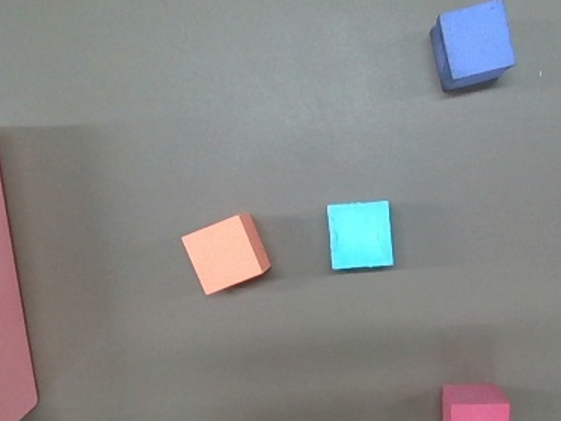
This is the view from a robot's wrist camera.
Prompt: The resting blue block at column 471, row 36 stays put; if you carried the orange cube at column 226, row 251 there, would you move it right or left across the image?
Response: right

Prompt: With the gripper camera view in mind, would the resting blue block at column 471, row 36 be narrower than 10 cm?
Response: yep

Prompt: From the orange cube at column 226, row 251, is the resting blue block at column 471, row 36 down or up in the frame?
Response: up

